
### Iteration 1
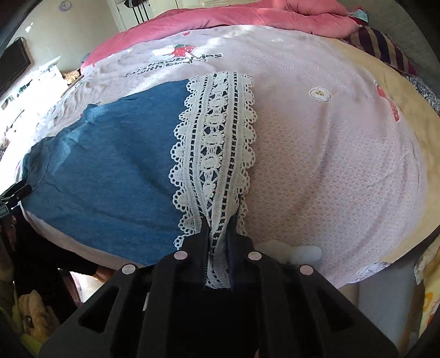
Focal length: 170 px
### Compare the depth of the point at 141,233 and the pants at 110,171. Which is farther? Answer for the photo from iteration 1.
pants at 110,171


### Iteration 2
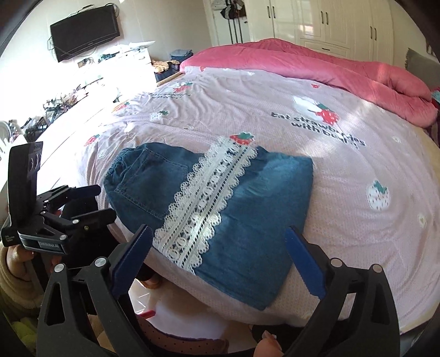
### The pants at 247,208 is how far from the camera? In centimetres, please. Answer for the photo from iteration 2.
20.9

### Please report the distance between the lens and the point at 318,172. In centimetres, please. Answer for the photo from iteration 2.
25.2

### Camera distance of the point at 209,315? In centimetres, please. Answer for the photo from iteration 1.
4.6

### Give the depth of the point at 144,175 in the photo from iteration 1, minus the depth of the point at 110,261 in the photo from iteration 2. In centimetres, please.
7.1

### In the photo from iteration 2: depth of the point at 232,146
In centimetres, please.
26.1

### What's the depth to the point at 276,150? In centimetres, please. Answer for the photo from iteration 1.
13.4

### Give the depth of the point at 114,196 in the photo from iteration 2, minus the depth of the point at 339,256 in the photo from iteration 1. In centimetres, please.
13.6

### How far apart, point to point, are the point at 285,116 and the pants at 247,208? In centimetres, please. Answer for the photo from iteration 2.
29.9

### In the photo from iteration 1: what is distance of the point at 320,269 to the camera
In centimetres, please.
9.9

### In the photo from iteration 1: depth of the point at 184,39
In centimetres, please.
40.5

